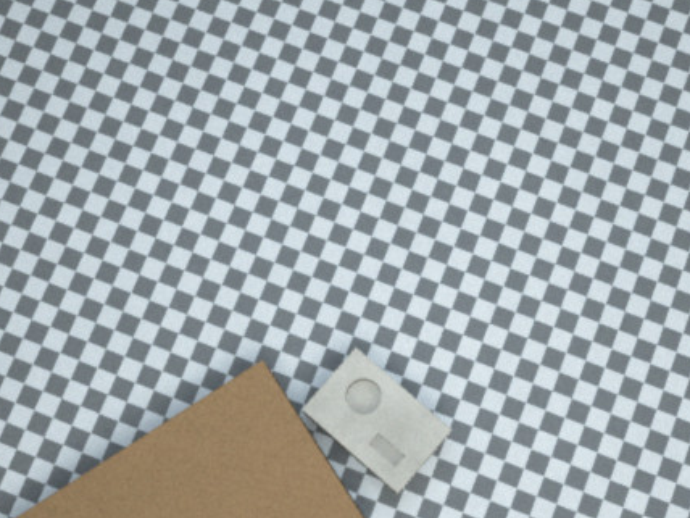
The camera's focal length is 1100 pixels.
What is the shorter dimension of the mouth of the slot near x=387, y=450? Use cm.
1
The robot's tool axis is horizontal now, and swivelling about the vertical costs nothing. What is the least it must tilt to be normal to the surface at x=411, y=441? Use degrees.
90
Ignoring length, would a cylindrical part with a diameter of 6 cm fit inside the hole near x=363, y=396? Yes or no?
No.
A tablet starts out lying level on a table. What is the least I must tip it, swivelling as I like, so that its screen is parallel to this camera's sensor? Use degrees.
14
